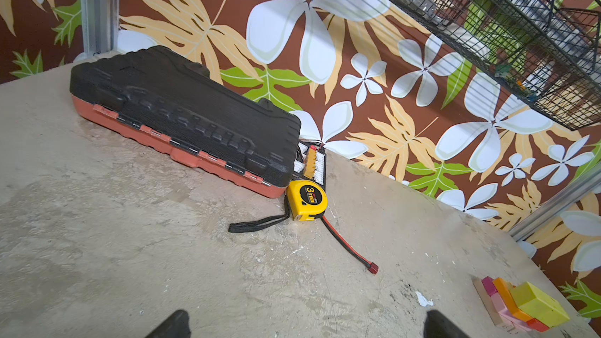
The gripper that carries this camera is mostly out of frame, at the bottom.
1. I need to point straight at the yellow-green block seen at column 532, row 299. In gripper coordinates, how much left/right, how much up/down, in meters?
0.329 m to the right / 0.198 m down
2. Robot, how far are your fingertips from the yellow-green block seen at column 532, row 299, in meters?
0.422 m
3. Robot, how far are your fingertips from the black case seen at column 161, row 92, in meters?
0.314 m
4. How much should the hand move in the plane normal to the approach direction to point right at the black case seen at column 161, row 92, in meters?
0.176 m to the left / 0.057 m up
